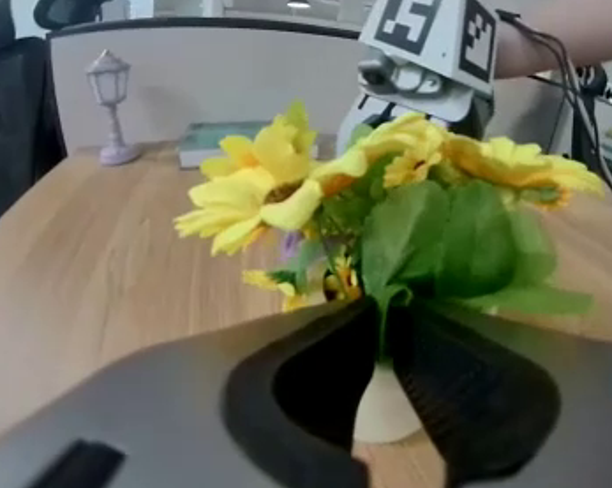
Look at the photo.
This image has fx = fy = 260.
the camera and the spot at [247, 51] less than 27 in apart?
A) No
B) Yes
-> B
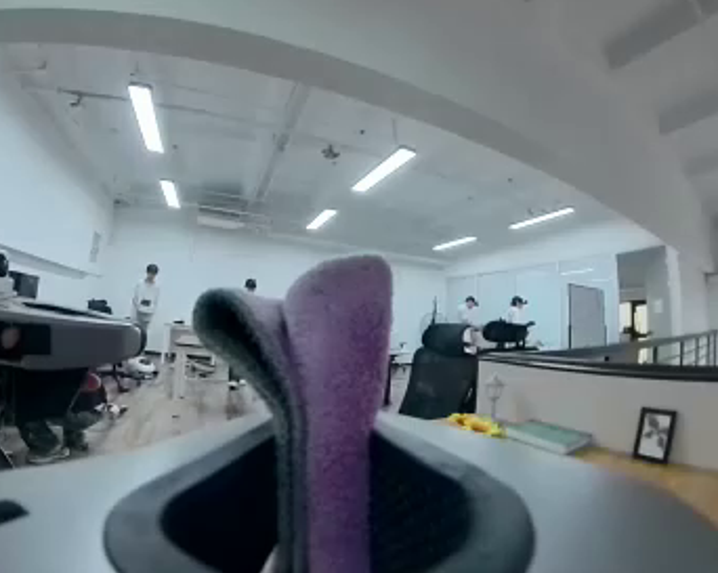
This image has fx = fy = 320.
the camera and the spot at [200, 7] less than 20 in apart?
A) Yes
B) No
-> B
